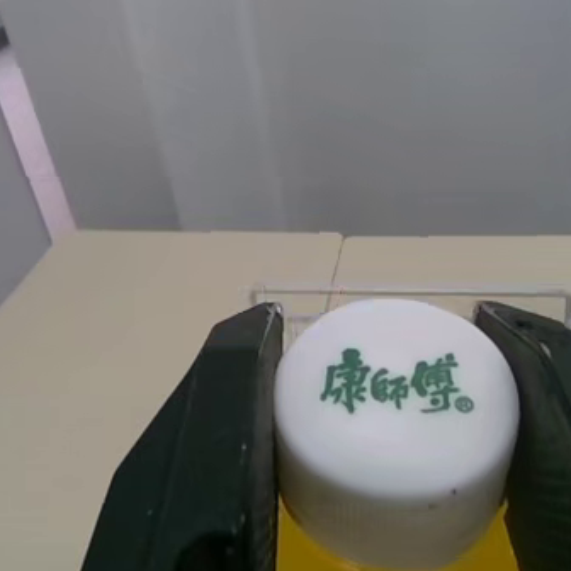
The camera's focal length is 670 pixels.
The depth at the white cap at pixel (396, 403) is 0.08m.
In reality, the white cap at pixel (396, 403) is 0.03m wide.
